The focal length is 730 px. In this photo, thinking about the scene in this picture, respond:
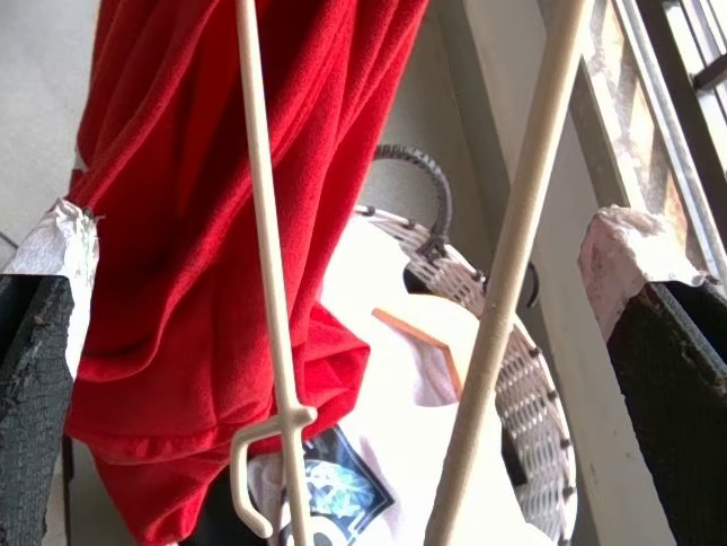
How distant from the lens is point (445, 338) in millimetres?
627

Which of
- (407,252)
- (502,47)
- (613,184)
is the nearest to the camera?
(407,252)

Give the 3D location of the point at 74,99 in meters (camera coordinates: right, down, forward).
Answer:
(-0.400, -0.240, 0.969)

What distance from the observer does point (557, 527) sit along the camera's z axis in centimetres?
60.1

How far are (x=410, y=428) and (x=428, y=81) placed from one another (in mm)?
774

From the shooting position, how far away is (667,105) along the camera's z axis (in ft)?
3.004

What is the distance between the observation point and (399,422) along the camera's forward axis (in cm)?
58.4

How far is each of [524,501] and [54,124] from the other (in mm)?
740

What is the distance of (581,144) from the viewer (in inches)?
36.70

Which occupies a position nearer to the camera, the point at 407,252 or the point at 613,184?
the point at 407,252

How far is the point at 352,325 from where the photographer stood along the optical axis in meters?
0.607

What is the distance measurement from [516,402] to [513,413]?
0.013m

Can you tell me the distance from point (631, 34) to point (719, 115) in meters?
0.163

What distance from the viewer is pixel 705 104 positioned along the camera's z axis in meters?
0.880

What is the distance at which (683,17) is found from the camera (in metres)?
0.932

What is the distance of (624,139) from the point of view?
2.973ft

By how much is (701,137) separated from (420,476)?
1.818ft

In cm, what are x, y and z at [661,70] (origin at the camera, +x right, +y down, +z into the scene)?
(35.9, -24.7, 92.3)

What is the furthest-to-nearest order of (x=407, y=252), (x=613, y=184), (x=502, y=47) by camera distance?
(x=502, y=47) > (x=613, y=184) > (x=407, y=252)

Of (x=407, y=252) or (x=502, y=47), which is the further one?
(x=502, y=47)

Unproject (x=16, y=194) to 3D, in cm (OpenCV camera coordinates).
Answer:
(-44.2, -10.0, 88.7)

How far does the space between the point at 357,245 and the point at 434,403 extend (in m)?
0.149
